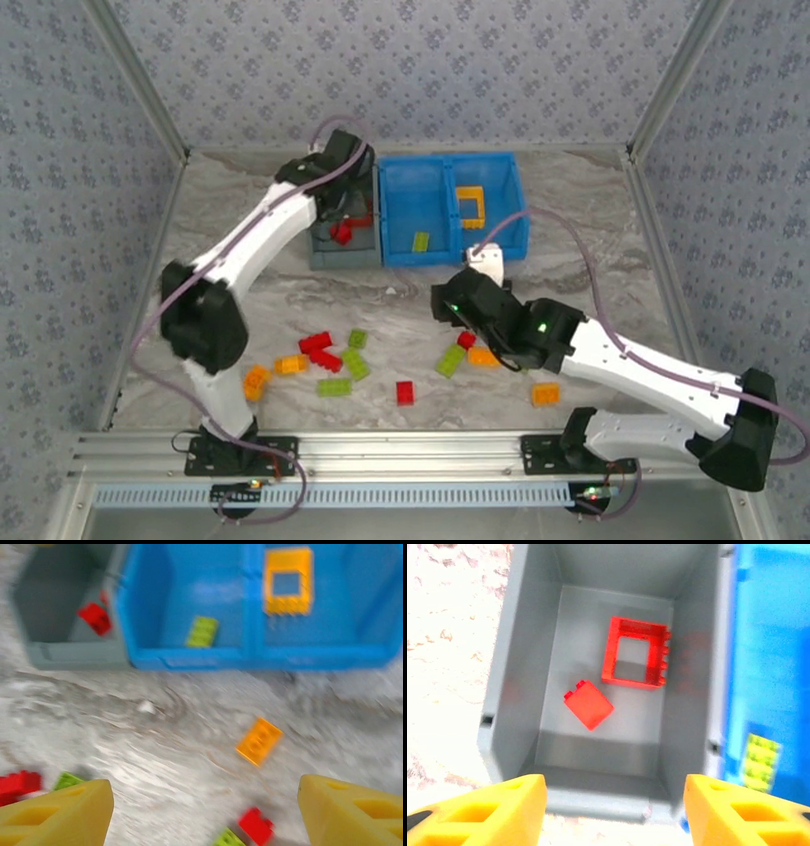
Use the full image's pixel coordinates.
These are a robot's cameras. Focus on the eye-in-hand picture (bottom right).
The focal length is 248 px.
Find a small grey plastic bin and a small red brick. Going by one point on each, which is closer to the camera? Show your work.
Small grey plastic bin: pixel (520, 670), depth ≈ 18.1 cm
Small red brick: pixel (588, 705), depth ≈ 23.5 cm
Depths: 18.1 < 23.5
Closer: small grey plastic bin
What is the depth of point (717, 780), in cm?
8.1
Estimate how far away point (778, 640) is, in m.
0.286
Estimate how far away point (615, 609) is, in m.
0.280
